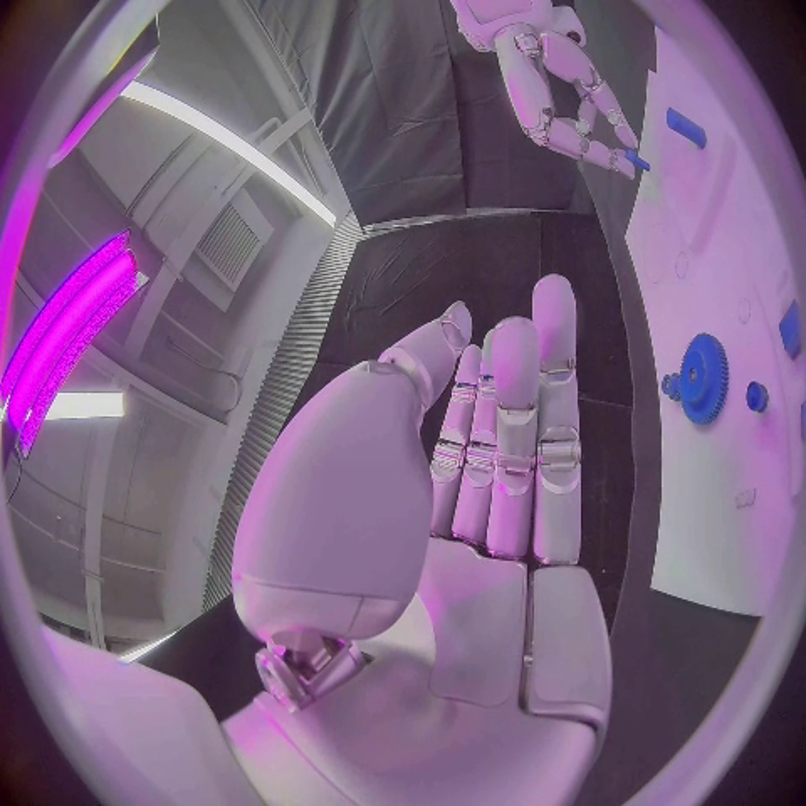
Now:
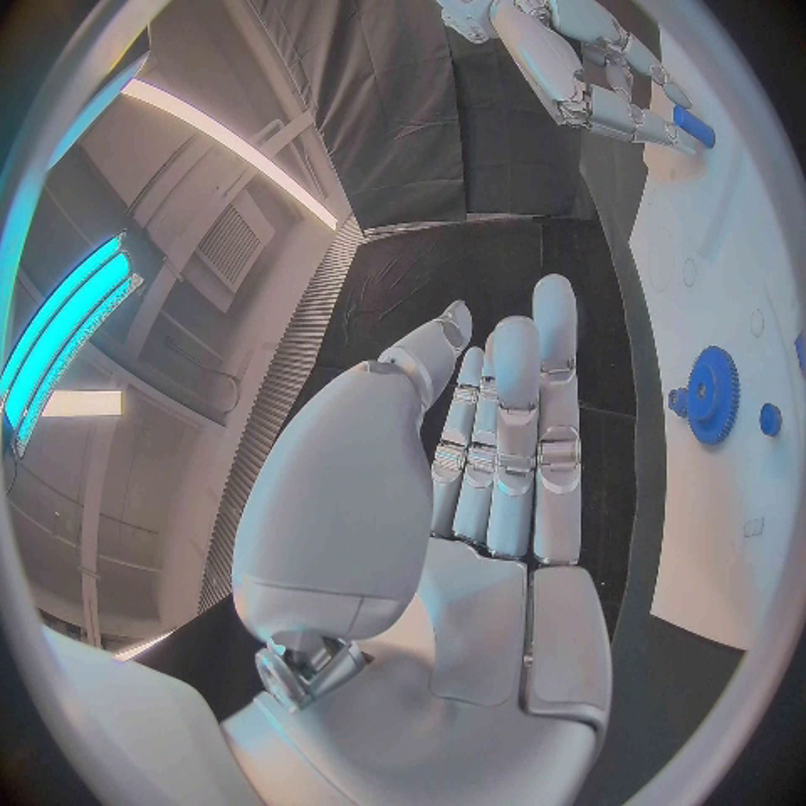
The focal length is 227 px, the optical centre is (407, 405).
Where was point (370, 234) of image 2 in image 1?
[369, 230]
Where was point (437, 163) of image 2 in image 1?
[436, 159]
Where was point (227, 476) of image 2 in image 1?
[230, 474]
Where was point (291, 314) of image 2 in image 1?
[291, 312]
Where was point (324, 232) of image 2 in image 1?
[323, 229]
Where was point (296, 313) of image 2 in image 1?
[296, 310]
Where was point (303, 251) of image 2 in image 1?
[302, 248]
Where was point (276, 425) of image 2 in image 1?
[278, 422]
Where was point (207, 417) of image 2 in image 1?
[208, 415]
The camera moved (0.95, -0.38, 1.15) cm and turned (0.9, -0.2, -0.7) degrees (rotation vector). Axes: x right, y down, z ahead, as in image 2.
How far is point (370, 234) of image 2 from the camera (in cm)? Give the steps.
In image 1: (369, 230)
Lens distortion: too large to triangulate
Estimated depth: about 117.1 cm
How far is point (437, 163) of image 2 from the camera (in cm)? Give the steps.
In image 1: (436, 159)
Lens distortion: too large to triangulate
Estimated depth: about 79.8 cm
